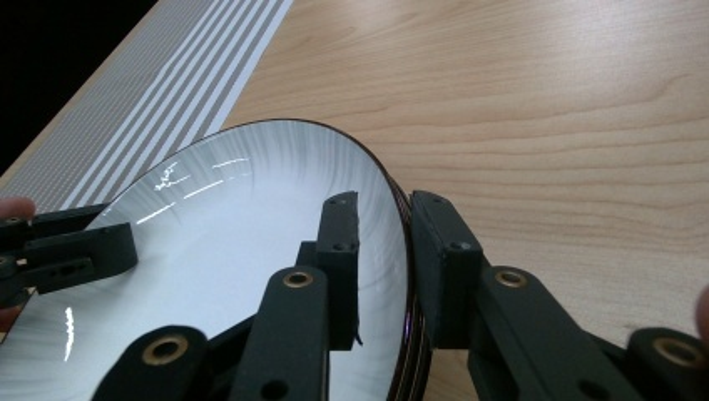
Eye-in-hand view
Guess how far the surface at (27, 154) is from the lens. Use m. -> 0.432
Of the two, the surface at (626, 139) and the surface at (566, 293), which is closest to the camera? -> surface at (566, 293)
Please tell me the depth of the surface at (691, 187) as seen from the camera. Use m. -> 0.130
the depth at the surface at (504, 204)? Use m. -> 0.154
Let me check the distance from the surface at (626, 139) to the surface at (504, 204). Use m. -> 0.056
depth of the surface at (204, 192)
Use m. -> 0.191
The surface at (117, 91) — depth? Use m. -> 0.420
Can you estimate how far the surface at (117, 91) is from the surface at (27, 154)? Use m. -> 0.138
